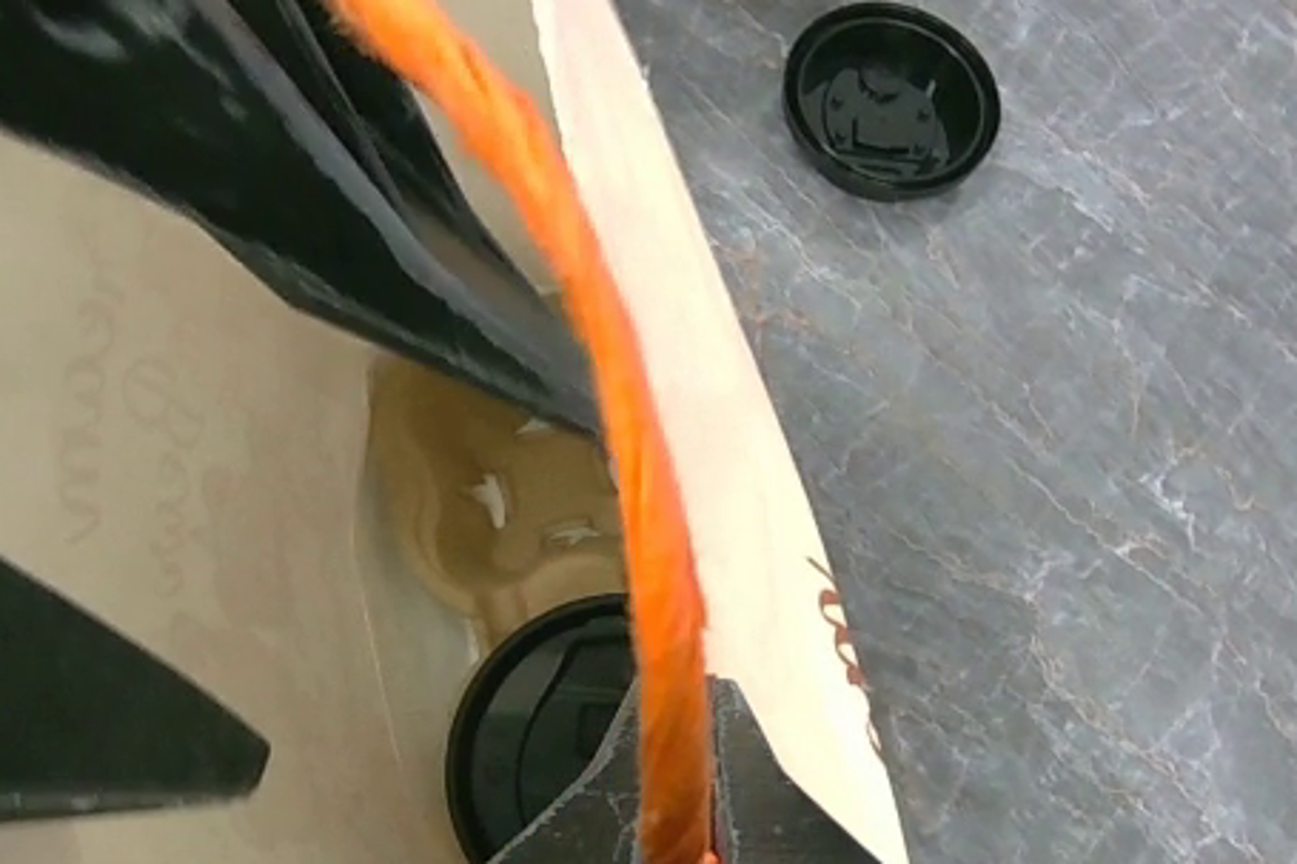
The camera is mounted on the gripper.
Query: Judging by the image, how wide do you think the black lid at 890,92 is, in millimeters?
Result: ~90 millimeters
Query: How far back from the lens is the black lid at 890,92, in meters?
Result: ~0.469 meters
